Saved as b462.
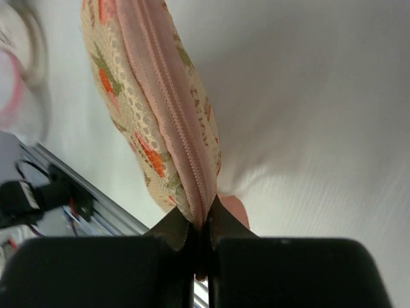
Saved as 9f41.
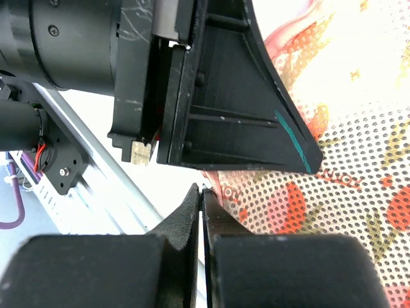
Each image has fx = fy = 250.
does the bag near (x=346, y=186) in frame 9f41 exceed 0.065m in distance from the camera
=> yes
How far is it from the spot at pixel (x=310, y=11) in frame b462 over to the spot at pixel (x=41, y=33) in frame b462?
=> About 0.534m.
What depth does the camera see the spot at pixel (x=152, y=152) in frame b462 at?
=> It's 0.090m away.
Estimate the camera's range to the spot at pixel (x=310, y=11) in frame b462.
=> It's about 0.208m away.
